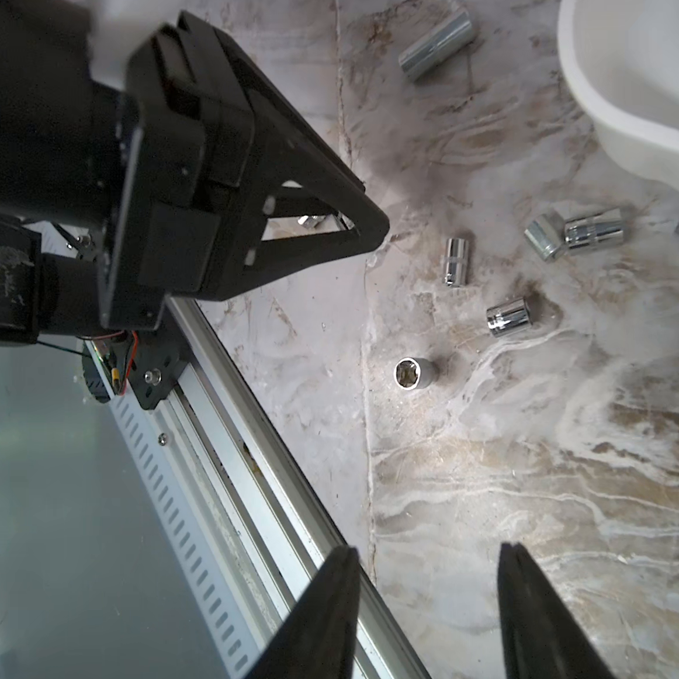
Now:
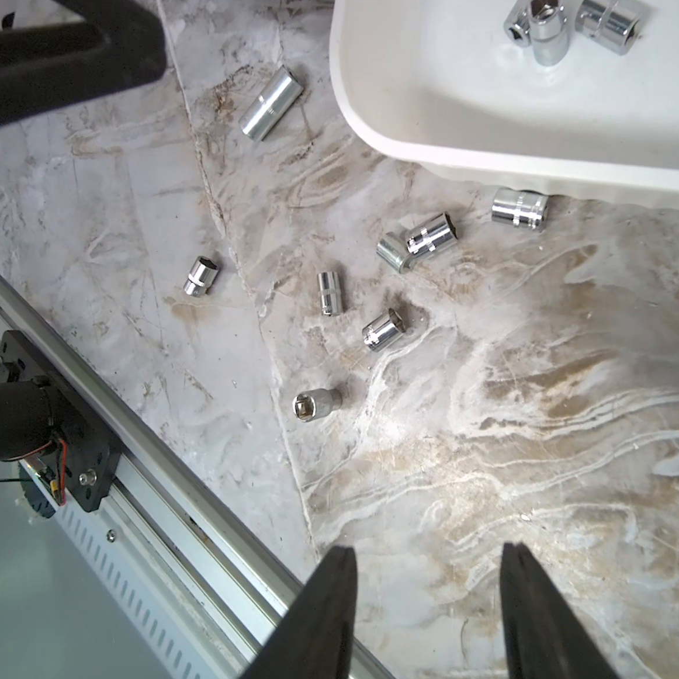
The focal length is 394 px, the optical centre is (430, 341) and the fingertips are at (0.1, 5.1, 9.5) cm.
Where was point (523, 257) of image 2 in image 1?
out of view
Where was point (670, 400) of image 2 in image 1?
out of view
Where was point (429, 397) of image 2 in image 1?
[541, 401]
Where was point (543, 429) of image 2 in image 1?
[670, 473]
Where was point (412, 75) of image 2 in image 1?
[619, 47]
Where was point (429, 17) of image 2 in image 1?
out of view
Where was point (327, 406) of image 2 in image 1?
[428, 380]
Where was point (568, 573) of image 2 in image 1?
[659, 632]
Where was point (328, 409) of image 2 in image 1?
[428, 382]
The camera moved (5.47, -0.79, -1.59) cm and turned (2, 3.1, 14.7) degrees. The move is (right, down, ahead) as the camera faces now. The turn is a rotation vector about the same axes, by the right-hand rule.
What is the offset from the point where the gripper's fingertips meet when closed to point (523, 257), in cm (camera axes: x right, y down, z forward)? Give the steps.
In image 1: out of view, so can't triangulate
Depth by eye ≈ 20.6 cm
Right of the camera ≈ 4.9 cm
Down from the camera ≈ -4.1 cm
From the fingertips = (right, down, depth) − fingertips = (4.9, -4.1, 20.6) − (0.1, 5.1, 9.5) = (4.8, -9.2, 11.1) cm
Would closing now pinch that exact spot? no
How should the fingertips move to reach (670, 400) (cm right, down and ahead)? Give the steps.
In image 1: out of view, so can't triangulate
Depth by eye ≈ 18.1 cm
Right of the camera ≈ 11.1 cm
Down from the camera ≈ 2.5 cm
From the fingertips = (right, down, depth) − fingertips = (11.1, 2.5, 18.1) − (0.1, 5.1, 9.5) = (11.0, -2.6, 8.6) cm
Would closing now pinch that exact spot? no
